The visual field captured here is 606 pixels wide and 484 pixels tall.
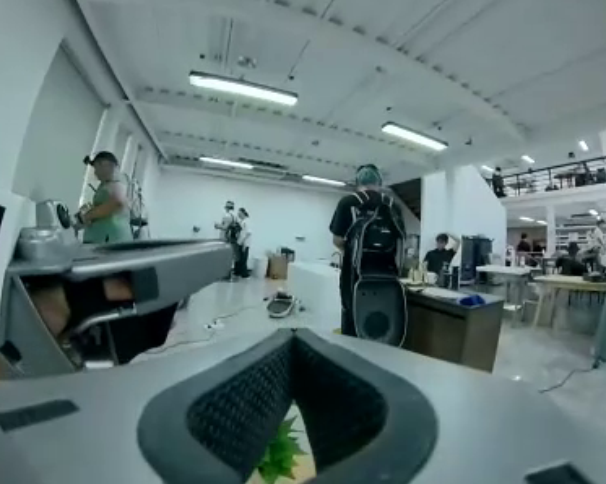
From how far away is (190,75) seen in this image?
6.493 feet

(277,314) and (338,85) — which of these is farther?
(277,314)

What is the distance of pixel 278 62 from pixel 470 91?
2276 millimetres

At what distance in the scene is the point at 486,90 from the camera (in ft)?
7.139

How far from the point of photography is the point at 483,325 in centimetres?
130.5

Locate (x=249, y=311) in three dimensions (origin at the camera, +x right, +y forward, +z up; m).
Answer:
(-0.735, 3.361, -0.969)

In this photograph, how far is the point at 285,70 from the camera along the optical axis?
234.9 centimetres

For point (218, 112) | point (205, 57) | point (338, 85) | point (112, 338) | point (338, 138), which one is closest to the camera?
point (112, 338)

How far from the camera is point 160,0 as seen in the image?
1.148 meters

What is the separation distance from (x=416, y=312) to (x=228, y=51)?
2.916m

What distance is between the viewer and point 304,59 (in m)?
2.136

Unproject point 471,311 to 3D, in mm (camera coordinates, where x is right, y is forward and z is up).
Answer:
(944, 1237, -409)

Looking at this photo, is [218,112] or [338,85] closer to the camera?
[338,85]

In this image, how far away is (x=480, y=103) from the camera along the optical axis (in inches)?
92.78

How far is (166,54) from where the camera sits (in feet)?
6.540

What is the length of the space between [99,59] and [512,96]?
15.960ft

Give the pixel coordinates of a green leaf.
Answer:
(281, 452)

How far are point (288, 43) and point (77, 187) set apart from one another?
3.026 m
